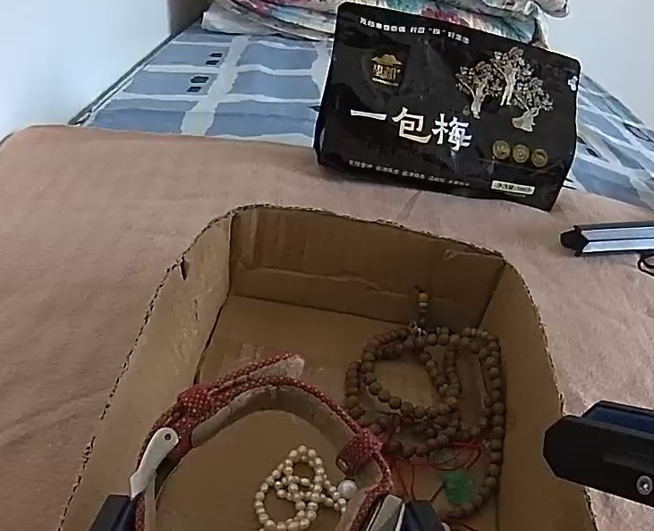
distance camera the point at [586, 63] Its depth is about 150.8 centimetres.
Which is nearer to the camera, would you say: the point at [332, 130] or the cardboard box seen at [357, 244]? The nearer one is the cardboard box seen at [357, 244].
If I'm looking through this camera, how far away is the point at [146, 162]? I'd estimate 46.6 centimetres.
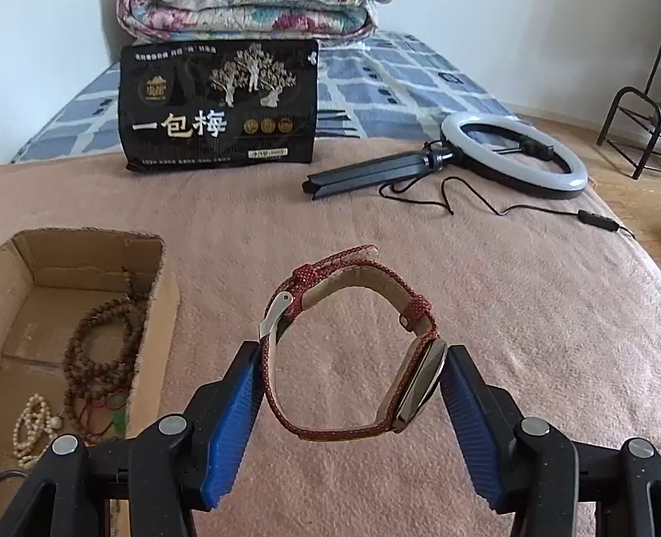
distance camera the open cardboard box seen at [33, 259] Its depth is about 26.4 centimetres.
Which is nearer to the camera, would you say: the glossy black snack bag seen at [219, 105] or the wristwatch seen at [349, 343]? The nearer one is the wristwatch.
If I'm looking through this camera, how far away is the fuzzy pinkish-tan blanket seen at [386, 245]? I'd estimate 36.8 centimetres.
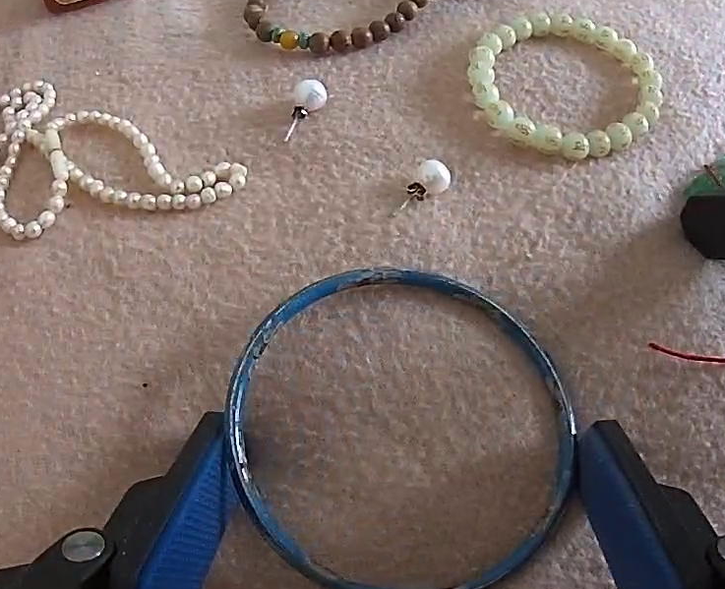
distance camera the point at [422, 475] Its depth is about 11.4 centimetres.
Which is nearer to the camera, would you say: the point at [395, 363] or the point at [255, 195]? The nearer one is the point at [395, 363].
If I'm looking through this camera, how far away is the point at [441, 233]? I'd estimate 14.1 centimetres.
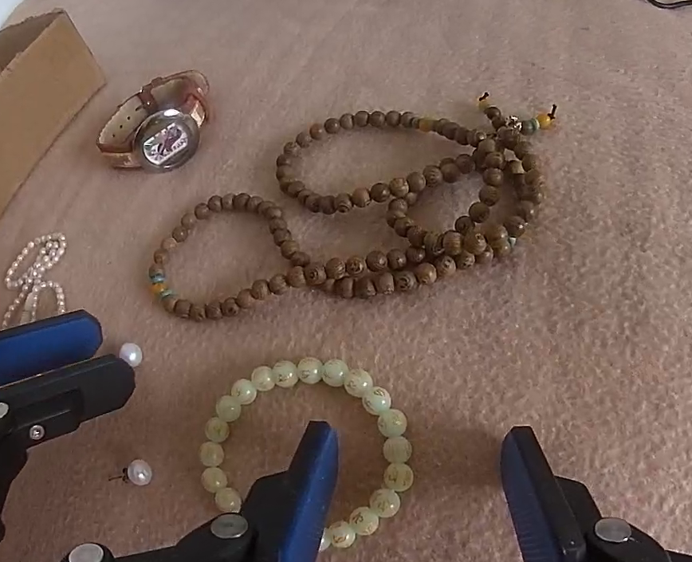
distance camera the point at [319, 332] Its depth is about 15.4 centimetres.
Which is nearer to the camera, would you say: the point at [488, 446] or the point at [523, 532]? The nearer one is the point at [523, 532].
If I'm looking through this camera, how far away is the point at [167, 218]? I'd estimate 20.1 centimetres.
